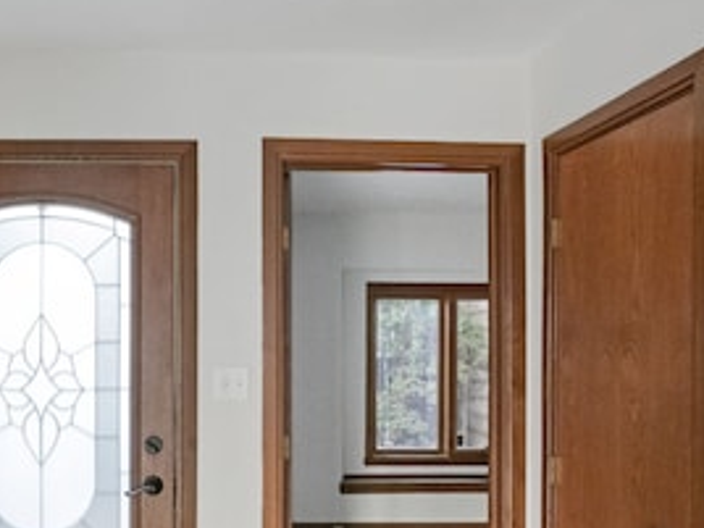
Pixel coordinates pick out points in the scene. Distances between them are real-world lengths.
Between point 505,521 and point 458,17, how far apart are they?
5.67ft

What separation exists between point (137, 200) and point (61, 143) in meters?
0.34

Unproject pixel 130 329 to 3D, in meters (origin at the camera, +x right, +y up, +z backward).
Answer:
(-0.79, -0.23, -3.22)

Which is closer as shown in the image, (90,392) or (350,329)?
(90,392)

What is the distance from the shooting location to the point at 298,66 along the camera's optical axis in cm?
341

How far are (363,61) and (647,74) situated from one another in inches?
41.0

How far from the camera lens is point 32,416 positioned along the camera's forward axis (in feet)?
10.3

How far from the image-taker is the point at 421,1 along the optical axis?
297 centimetres

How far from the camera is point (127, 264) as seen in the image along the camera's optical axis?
3.24 m

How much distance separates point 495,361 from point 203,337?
1061 millimetres

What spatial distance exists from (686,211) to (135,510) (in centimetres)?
197

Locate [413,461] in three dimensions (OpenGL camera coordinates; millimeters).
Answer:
(465, -1561, -7406)

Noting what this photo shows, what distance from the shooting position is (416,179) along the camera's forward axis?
620cm

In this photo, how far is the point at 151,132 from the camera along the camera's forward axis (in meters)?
3.26

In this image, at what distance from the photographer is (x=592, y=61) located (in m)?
3.09

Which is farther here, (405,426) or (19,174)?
(405,426)

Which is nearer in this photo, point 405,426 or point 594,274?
point 594,274

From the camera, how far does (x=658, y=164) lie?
2.71m

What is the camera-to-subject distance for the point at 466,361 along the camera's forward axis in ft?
24.9

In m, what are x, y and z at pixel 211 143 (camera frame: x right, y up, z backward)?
(-0.51, 0.43, -3.31)

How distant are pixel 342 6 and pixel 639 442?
153 centimetres

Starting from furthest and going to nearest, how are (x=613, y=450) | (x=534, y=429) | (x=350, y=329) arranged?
1. (x=350, y=329)
2. (x=534, y=429)
3. (x=613, y=450)

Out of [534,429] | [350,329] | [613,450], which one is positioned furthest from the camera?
[350,329]
